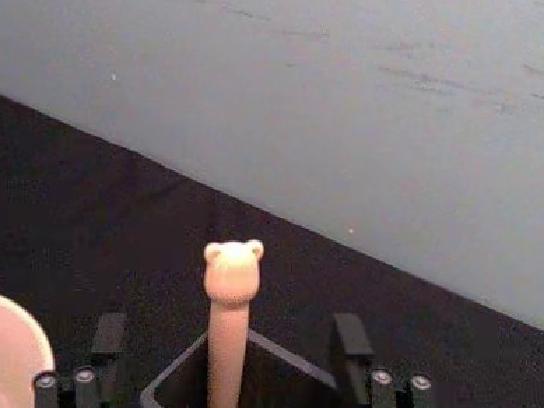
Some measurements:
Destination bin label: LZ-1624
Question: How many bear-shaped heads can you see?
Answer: There is one bear-shaped head.

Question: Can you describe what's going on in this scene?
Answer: A pale pinkish handle topped with a small bear-shaped head stands upright in a dark, open container, with the dark fingers of a gripper on either side. Part of a rounded pale pink object shows at the left edge. The surface below is black, and a plain grey area fills the upper part of the view.

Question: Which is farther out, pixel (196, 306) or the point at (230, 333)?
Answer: Pixel (196, 306).

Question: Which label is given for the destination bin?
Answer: The destination bin's label is LZ-1624.

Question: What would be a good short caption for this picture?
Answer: Bear-topped handle between gripper fingers

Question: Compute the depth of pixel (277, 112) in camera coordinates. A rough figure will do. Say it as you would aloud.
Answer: Fifty centimetres.

